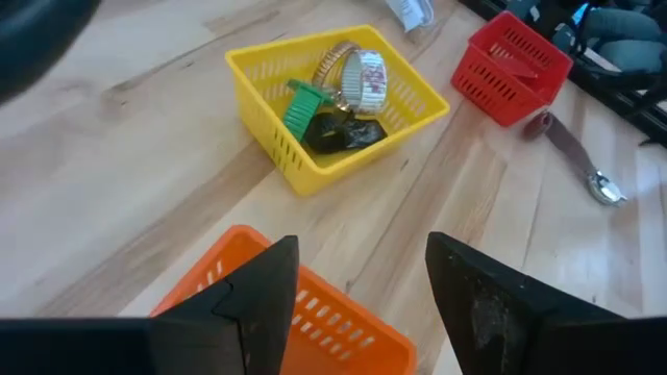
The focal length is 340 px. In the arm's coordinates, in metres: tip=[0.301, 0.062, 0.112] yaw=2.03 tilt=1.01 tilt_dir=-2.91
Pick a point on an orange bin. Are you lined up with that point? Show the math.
Orange bin: at (341, 342)
Where the gripper would land if it went straight down: (285, 335)
Error right in the image ≈ 0.026 m
Error up in the image ≈ -0.007 m
Image right, in the arm's axes = (cos(yaw), sin(yaw)) = (cos(2.03), sin(2.03)) = (-0.443, 0.896)
Image up, in the arm's axes = (-sin(yaw), cos(yaw)) = (-0.896, -0.443)
Move = error right × image right + error up × image up = 0.026 × (-0.443, 0.896) + (-0.007) × (-0.896, -0.443) = (-0.005, 0.026) m
New position = tip + move = (0.301, 0.062) + (-0.005, 0.026) = (0.296, 0.088) m
Distance to move = √((-0.005)² + 0.026²) = 0.026 m
Lined up (within 0.02 m)? 0.026 ≥ 0.02, so no
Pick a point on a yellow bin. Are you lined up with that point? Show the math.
Yellow bin: at (265, 64)
Where the gripper would land if it went straight down: (285, 335)
Error right in the image ≈ -0.043 m
Error up in the image ≈ 0.180 m
Image right, in the arm's axes = (cos(yaw), sin(yaw)) = (cos(2.03), sin(2.03)) = (-0.443, 0.896)
Image up, in the arm's axes = (-sin(yaw), cos(yaw)) = (-0.896, -0.443)
Move = error right × image right + error up × image up = -0.043 × (-0.443, 0.896) + 0.180 × (-0.896, -0.443) = (-0.142, -0.118) m
New position = tip + move = (0.301, 0.062) + (-0.142, -0.118) = (0.159, -0.056) m
Distance to move = √((-0.142)² + (-0.118)²) = 0.185 m
Lined up (within 0.02 m)? 0.185 ≥ 0.02, so no
